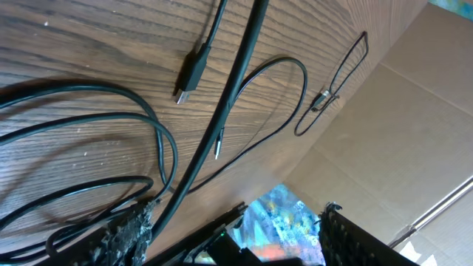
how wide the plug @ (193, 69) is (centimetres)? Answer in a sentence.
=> I'd say 1.5 centimeters.
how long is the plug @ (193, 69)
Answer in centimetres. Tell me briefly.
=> Looks like 4.7 centimeters.
